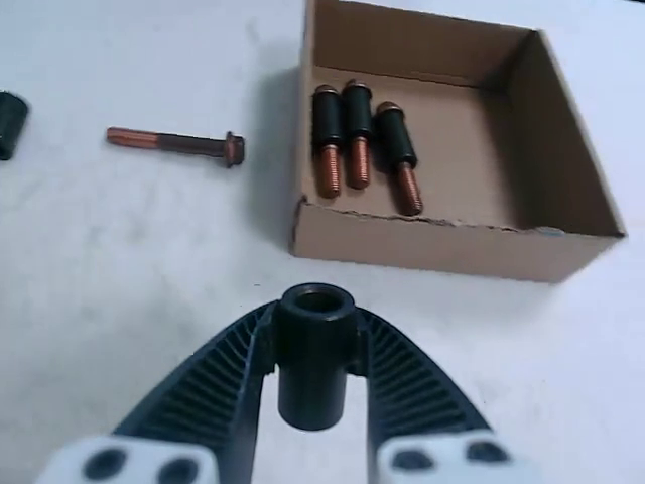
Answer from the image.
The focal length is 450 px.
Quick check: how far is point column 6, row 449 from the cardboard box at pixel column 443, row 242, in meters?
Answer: 0.20 m.
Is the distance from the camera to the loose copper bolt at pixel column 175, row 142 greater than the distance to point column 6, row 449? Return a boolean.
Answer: True
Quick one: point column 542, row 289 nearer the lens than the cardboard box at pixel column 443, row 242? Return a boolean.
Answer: False
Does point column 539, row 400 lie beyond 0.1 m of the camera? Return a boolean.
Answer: True
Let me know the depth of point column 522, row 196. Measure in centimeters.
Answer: 27 cm.
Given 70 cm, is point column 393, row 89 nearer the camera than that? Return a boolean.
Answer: True
